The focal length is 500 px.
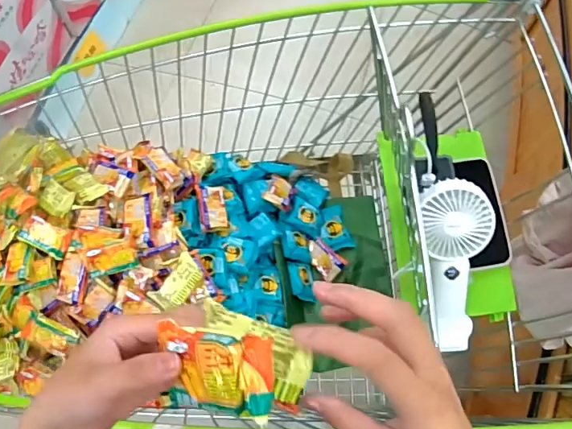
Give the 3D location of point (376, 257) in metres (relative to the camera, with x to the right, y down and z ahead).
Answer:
(0.163, 0.076, 0.885)

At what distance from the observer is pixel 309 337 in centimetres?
23.4

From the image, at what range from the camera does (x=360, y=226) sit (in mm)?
926

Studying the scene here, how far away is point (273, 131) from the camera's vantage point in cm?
153.1

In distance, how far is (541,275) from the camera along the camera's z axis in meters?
0.664

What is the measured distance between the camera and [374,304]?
0.798 feet

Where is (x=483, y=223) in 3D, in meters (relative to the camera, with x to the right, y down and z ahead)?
(0.213, 0.004, 0.505)

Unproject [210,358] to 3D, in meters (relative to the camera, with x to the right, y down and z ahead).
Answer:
(-0.036, 0.069, 0.229)

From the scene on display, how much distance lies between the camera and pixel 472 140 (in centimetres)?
67.3

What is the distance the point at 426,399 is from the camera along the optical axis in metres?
0.230

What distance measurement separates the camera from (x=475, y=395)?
1117 mm

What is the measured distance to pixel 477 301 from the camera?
59.8 cm
